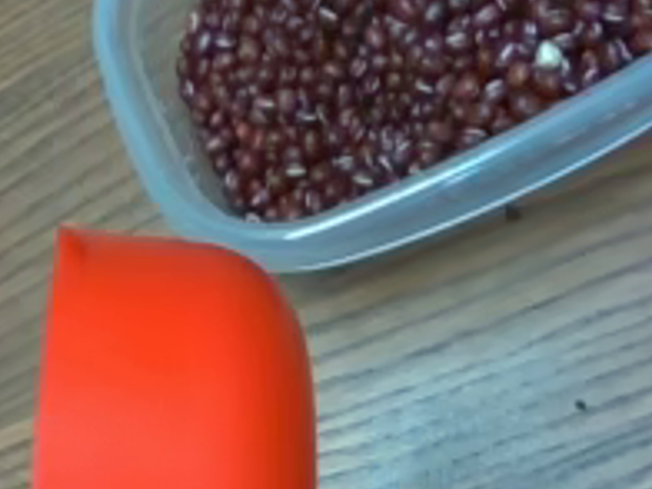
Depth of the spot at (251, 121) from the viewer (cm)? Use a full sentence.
The image puts the spot at (251, 121) at a depth of 31.0 cm.
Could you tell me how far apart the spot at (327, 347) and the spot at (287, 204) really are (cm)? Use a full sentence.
Going straight from the spot at (327, 347) to the spot at (287, 204) covers 5.1 cm.
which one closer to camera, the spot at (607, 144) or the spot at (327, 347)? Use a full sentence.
Comparing the spot at (607, 144) with the spot at (327, 347), the nearer to the camera is the spot at (607, 144).
